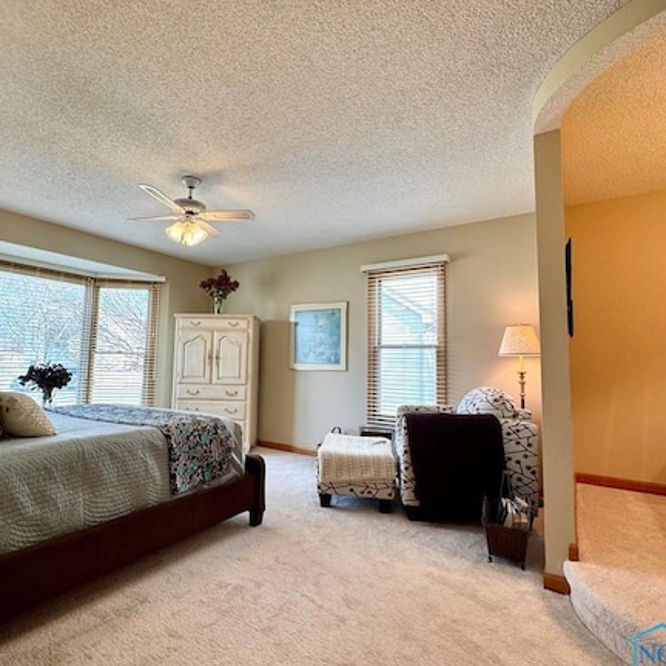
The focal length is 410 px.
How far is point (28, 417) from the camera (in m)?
1.982
